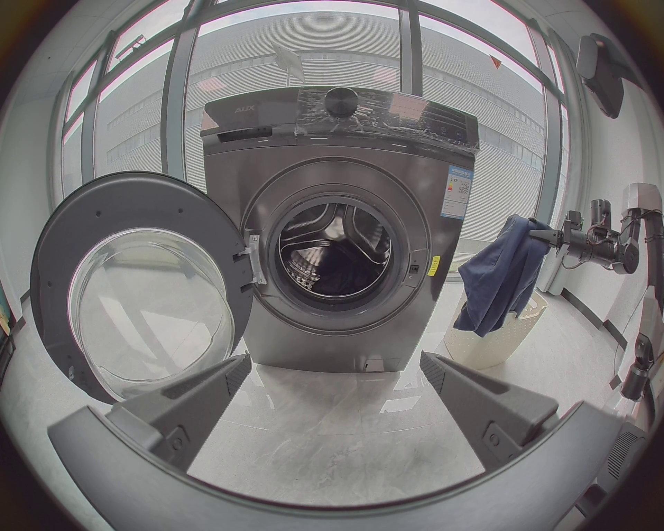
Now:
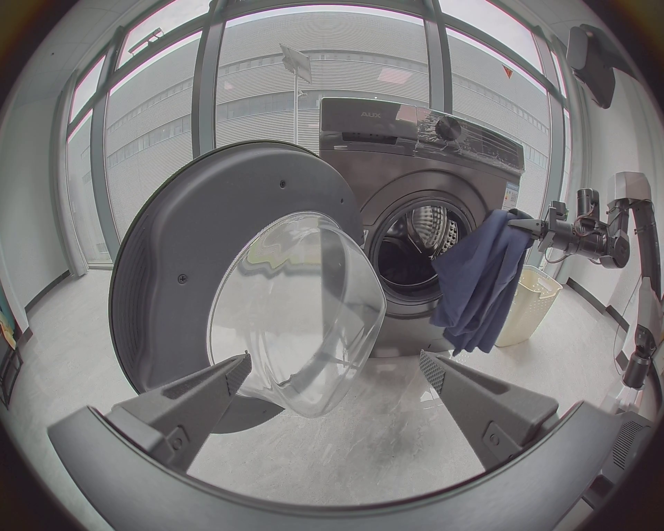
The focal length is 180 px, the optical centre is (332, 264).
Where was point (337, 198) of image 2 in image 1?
[172, 209]
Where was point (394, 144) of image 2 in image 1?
[271, 136]
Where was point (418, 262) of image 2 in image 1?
[353, 270]
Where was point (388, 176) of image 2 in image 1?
[269, 174]
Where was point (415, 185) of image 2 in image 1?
[305, 180]
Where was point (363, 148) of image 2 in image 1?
[240, 147]
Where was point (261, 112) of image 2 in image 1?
hidden
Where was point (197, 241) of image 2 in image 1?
[54, 261]
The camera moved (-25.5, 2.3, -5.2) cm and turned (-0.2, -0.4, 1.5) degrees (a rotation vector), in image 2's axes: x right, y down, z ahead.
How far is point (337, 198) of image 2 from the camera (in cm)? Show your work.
Match in image 1: (172, 209)
Lens distortion: too large to triangulate
Depth ≈ 26.7 cm
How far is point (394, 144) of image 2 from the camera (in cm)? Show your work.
Match in image 1: (271, 136)
Lens distortion: too large to triangulate
Depth ≈ 33.6 cm
